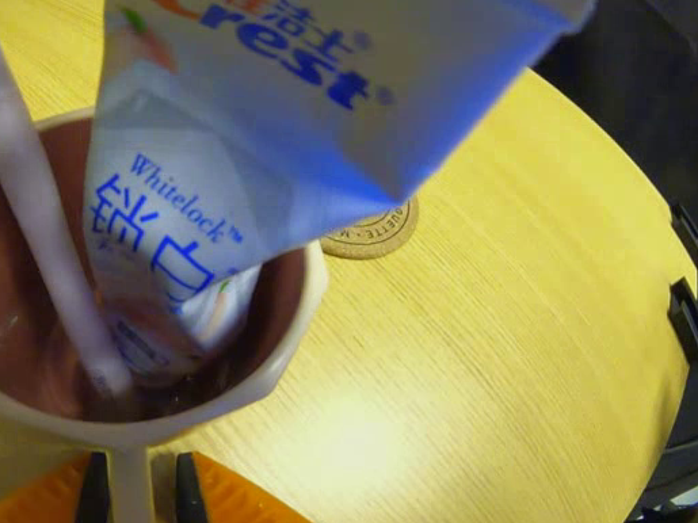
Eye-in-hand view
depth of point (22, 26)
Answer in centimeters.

It's about 21.1cm away.

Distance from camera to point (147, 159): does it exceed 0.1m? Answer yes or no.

no

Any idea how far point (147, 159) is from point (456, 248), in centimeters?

Estimated: 21.3cm.

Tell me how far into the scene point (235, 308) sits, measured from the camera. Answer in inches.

Estimated at 3.5in.

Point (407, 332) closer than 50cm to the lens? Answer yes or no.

yes

